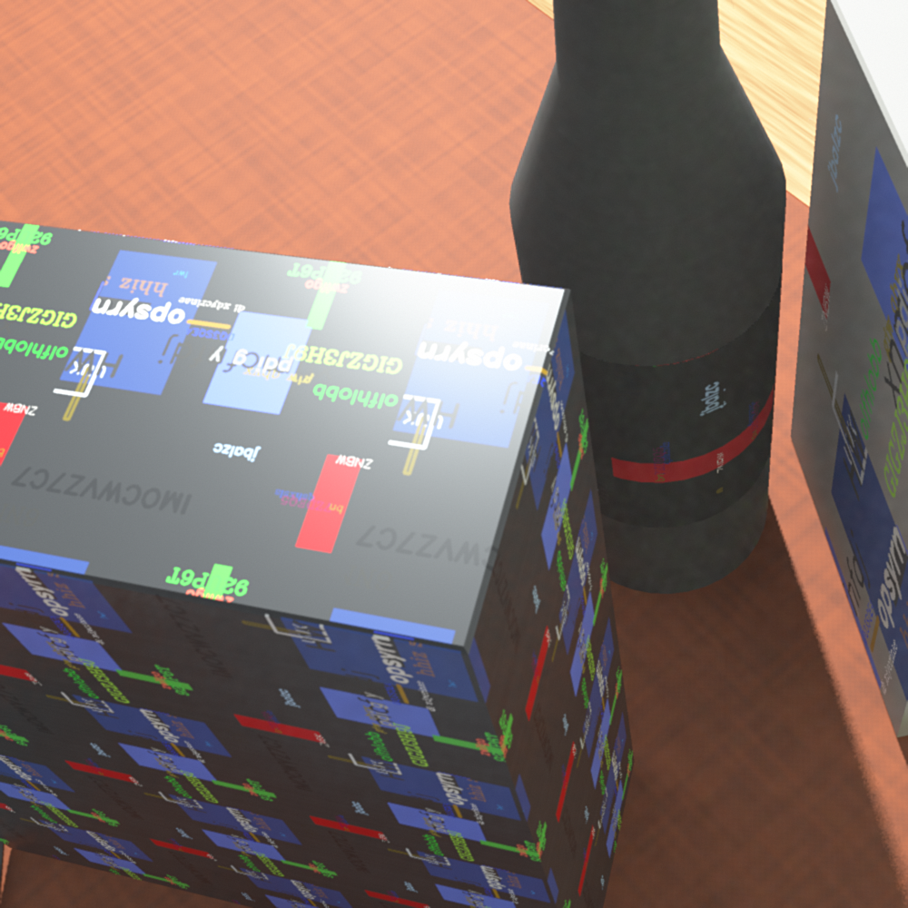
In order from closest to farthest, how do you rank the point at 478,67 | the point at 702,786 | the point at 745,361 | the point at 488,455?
the point at 488,455
the point at 745,361
the point at 702,786
the point at 478,67

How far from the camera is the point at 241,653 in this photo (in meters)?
0.217

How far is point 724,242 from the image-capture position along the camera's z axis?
301 mm

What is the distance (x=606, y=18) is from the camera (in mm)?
262

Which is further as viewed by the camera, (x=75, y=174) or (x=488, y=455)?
(x=75, y=174)

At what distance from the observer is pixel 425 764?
0.791 feet

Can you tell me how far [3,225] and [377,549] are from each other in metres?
0.093

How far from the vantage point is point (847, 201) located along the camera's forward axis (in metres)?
0.319

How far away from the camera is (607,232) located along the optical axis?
298 mm

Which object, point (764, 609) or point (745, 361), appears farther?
point (764, 609)

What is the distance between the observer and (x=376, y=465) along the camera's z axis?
0.691 feet

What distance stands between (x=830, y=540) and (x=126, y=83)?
322mm

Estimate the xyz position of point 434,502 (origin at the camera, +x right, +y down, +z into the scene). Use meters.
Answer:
(-0.003, 0.007, 0.206)

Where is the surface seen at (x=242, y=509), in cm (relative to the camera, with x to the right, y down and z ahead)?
(-3.0, 0.8, 21.0)

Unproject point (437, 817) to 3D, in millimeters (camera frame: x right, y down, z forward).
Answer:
(-3, 66, 267)

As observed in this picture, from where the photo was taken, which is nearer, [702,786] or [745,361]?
[745,361]

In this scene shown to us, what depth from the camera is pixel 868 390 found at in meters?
0.338

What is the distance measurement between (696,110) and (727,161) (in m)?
0.015

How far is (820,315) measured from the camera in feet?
1.209

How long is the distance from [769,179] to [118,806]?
196 millimetres

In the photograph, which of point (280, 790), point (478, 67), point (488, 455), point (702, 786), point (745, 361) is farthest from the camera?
point (478, 67)

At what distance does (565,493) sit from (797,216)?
27.4cm

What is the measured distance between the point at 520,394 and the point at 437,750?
2.36 inches
